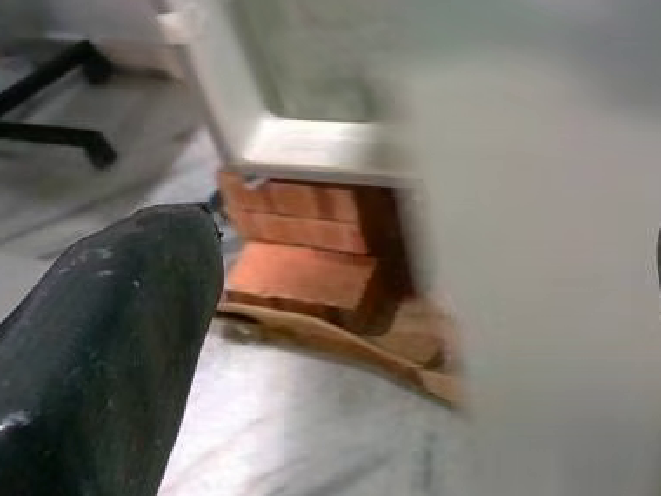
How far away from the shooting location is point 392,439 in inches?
35.06

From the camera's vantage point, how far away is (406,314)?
38.66 inches

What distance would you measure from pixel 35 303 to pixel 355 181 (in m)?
0.812

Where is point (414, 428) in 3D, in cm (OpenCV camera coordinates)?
(10.7, 22.7, 89.0)

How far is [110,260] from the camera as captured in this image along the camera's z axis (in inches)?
3.02

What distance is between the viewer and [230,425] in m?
0.954

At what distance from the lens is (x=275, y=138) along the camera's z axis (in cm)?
93.6

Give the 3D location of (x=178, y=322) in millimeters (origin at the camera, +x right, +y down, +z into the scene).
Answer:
(-18, 9, 87)

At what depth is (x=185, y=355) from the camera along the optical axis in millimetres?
92

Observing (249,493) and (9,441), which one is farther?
(249,493)

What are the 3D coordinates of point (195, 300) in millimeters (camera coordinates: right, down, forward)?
(-17, 7, 94)

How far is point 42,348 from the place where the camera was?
66 mm

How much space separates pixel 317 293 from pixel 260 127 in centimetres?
23.6

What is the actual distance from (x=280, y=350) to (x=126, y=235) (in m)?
0.938

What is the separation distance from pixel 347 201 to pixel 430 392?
270mm

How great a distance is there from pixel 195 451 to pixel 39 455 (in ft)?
3.043

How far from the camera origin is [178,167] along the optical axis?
1.314 metres

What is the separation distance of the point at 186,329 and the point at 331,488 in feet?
2.723

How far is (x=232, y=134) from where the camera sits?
0.912 metres
